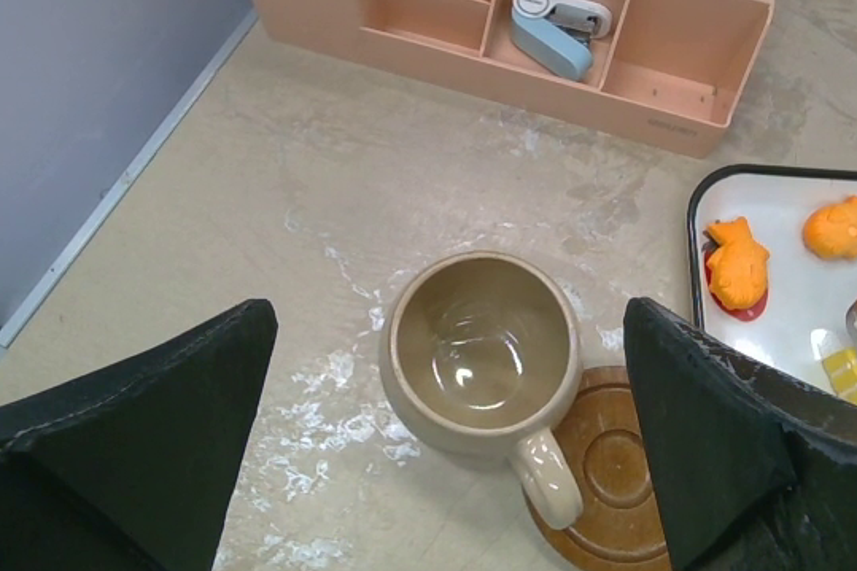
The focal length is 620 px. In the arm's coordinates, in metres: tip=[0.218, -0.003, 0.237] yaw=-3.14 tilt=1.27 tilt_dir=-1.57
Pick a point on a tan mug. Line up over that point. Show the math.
Tan mug: pixel (479, 366)
Where the gripper would land: (456, 416)
Offset right in the picture ~ 0.012 m
Offset up in the picture ~ 0.028 m
Picture right, in the arm's axes = (cos(yaw), sin(yaw)) = (cos(-3.14), sin(-3.14)) = (-1.000, -0.002)
Picture up, in the arm's axes = (-sin(yaw), cos(yaw)) = (0.002, -1.000)
Move = offset right * picture right + offset up * picture up = 0.012 * (-1.000, -0.002) + 0.028 * (0.002, -1.000) = (-0.012, -0.028) m
Target = tip + move = (0.218, -0.003) + (-0.012, -0.028) = (0.206, -0.031) m
Distance to move = sqrt((-0.012)**2 + (-0.028)**2) = 0.030 m
Lined up already (within 0.02 m)? 0.030 >= 0.02, so no
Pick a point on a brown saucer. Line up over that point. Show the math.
Brown saucer: pixel (617, 541)
Where the gripper would land: (456, 416)
Offset right in the picture ~ 0.084 m
Offset up in the picture ~ -0.061 m
Picture right, in the arm's axes = (cos(yaw), sin(yaw)) = (cos(-3.14), sin(-3.14)) = (-1.000, -0.002)
Picture up, in the arm's axes = (-sin(yaw), cos(yaw)) = (0.002, -1.000)
Move = offset right * picture right + offset up * picture up = 0.084 * (-1.000, -0.002) + (-0.061) * (0.002, -1.000) = (-0.084, 0.061) m
Target = tip + move = (0.218, -0.003) + (-0.084, 0.061) = (0.134, 0.058) m
Distance to move = sqrt((-0.084)**2 + 0.061**2) = 0.104 m
Lined up already (within 0.02 m)? 0.104 >= 0.02, so no
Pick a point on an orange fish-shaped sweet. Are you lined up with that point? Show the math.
Orange fish-shaped sweet: pixel (840, 231)
Where the gripper would land: (456, 416)
Offset right in the picture ~ 0.235 m
Offset up in the picture ~ 0.108 m
Picture right, in the arm's axes = (cos(yaw), sin(yaw)) = (cos(-3.14), sin(-3.14)) = (-1.000, -0.002)
Picture up, in the arm's axes = (-sin(yaw), cos(yaw)) = (0.002, -1.000)
Move = offset right * picture right + offset up * picture up = 0.235 * (-1.000, -0.002) + 0.108 * (0.002, -1.000) = (-0.235, -0.108) m
Target = tip + move = (0.218, -0.003) + (-0.235, -0.108) = (-0.017, -0.111) m
Distance to move = sqrt((-0.235)**2 + (-0.108)**2) = 0.259 m
Lined up (within 0.02 m)? 0.259 >= 0.02, so no
